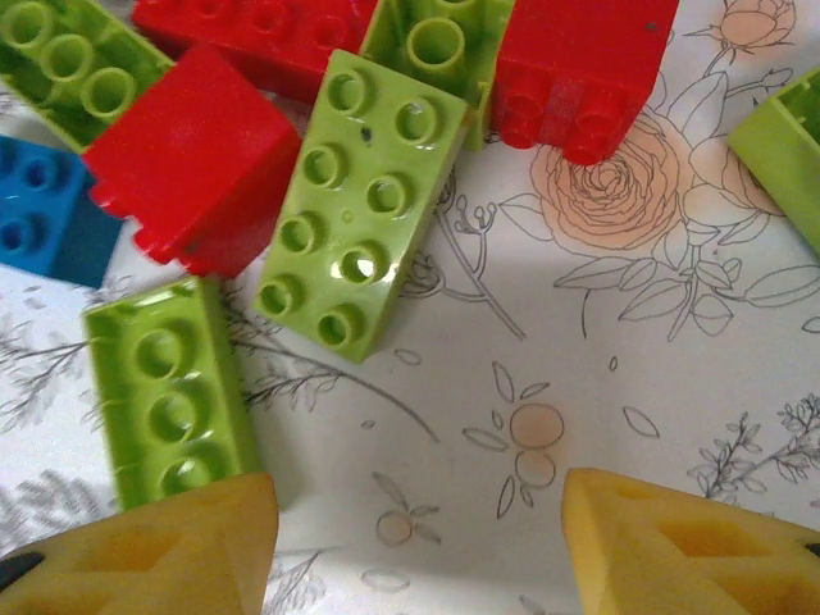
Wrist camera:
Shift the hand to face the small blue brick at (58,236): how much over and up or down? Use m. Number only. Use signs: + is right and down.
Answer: -0.088, -0.036
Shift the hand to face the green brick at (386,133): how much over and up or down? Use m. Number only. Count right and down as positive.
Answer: -0.007, -0.060
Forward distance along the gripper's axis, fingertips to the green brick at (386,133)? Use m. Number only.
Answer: 0.041
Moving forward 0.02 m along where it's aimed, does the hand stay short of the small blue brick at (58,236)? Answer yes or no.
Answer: Yes.
